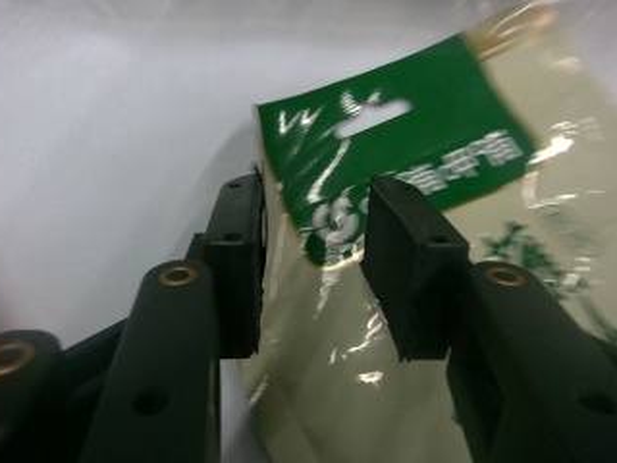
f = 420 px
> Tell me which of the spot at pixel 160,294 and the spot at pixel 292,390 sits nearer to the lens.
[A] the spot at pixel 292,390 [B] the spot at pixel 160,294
[B]
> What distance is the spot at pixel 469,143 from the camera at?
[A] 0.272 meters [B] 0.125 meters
[B]
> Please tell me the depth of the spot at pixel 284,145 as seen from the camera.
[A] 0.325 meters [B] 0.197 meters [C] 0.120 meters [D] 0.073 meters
[C]
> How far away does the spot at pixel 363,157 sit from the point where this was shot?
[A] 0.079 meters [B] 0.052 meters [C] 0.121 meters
[C]
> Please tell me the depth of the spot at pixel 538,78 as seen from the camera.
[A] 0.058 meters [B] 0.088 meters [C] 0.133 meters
[C]
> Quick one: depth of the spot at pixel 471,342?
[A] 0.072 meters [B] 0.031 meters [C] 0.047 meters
[A]
